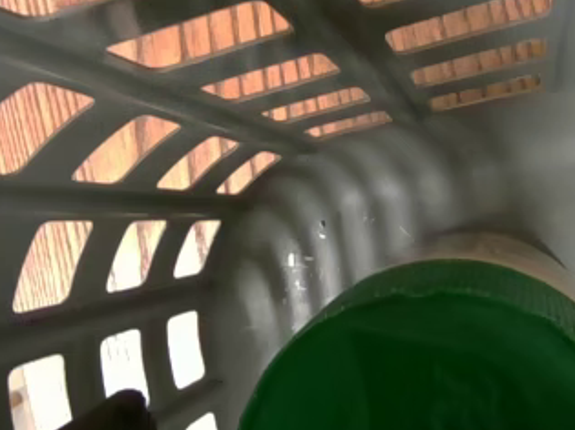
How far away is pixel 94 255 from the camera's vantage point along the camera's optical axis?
0.132 m

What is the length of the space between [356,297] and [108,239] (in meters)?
0.066

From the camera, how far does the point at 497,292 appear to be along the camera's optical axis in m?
0.079

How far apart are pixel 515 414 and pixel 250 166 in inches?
3.91

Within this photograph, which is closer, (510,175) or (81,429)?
(81,429)

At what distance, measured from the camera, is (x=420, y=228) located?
0.165m

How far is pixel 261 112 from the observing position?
124mm

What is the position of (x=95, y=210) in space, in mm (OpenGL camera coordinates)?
(-37, 1, -124)

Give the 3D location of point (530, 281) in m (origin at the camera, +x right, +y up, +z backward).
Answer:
(0.039, -0.011, -0.090)

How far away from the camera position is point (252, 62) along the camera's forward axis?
96mm

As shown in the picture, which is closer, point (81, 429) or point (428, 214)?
point (81, 429)

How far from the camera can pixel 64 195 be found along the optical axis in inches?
4.54

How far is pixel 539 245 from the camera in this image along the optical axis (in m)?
0.153

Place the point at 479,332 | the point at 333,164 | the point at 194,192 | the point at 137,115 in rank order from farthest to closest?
1. the point at 333,164
2. the point at 194,192
3. the point at 137,115
4. the point at 479,332

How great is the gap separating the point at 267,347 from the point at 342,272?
3.2 centimetres

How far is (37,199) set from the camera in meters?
0.111

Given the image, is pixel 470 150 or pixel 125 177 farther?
pixel 470 150

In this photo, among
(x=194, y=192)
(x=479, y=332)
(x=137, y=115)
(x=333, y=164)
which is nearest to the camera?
(x=479, y=332)

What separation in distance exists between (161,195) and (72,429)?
0.064m

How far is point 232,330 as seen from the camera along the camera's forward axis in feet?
0.590

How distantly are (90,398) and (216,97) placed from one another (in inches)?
2.85

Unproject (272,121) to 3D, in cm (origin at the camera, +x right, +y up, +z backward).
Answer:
(-0.3, 2.0, -13.2)

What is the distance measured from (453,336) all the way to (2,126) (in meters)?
0.197
